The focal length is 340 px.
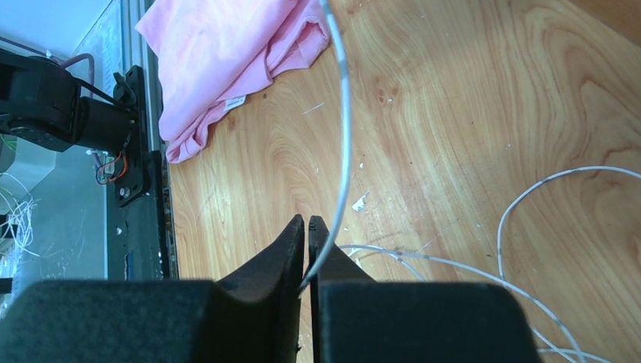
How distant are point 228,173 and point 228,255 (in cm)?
8.1

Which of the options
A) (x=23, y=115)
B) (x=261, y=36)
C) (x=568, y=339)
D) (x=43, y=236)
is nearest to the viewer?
(x=568, y=339)

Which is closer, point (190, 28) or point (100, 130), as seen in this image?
point (190, 28)

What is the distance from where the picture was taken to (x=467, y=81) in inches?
8.40

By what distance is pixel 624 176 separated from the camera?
16.2 cm

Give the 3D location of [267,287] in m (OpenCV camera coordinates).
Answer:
(-0.011, 0.023, 0.073)

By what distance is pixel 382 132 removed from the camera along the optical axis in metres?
0.243

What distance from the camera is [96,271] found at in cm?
46.3

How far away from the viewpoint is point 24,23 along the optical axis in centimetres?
60.9

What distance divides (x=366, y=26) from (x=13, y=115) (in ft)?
1.171

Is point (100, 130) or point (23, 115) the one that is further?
point (100, 130)

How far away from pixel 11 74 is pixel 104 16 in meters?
0.347

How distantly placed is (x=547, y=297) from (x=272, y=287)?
0.166m

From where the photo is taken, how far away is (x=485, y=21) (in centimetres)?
21.3

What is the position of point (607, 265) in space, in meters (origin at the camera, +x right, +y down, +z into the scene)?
(0.138, 0.041, 0.160)

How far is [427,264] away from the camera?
0.210 m

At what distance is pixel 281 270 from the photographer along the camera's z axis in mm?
86

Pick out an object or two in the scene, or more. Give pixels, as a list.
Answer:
- cables (345, 134)
